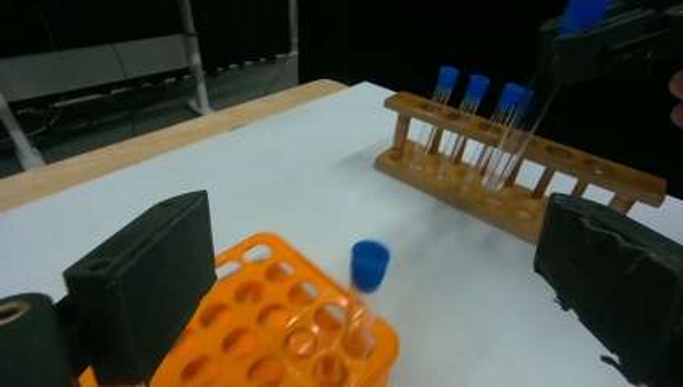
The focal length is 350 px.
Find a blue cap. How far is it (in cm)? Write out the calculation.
Position in the image: (368, 252)
Edges: (370, 241), (370, 291)
Apparent size = 291 - 241 = 50 px
Real size ~ 2.1 cm
Distance = focal length * real size / apparent size = 350 * 2.1 / 50 = 14.7 cm
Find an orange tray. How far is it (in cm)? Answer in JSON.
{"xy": [260, 339], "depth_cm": 18.6}
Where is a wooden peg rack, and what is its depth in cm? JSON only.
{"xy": [511, 208], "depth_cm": 34.4}
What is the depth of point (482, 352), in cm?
23.9
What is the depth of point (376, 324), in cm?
19.7
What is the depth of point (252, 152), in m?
0.420
